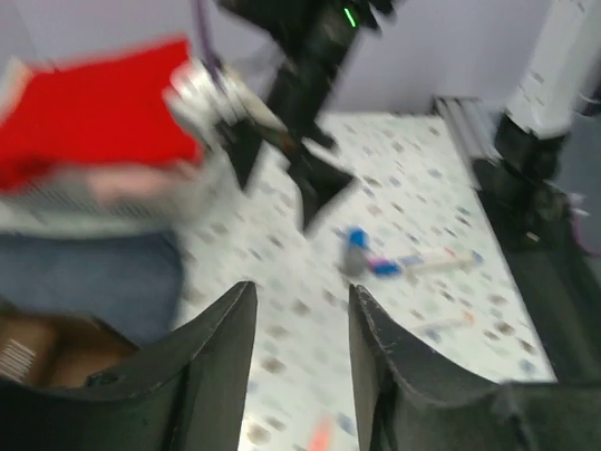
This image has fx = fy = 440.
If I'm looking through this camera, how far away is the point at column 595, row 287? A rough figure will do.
21 in
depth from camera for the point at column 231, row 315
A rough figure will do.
4 in
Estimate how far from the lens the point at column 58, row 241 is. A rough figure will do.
23 in
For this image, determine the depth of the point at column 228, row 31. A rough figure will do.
31 in
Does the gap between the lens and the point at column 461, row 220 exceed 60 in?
no
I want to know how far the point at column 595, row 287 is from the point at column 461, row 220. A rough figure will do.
8 in
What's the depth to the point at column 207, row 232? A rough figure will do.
24 in
